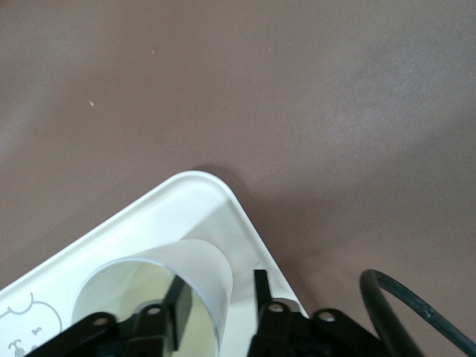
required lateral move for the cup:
left
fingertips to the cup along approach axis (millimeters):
12
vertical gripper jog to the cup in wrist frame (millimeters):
down by 7
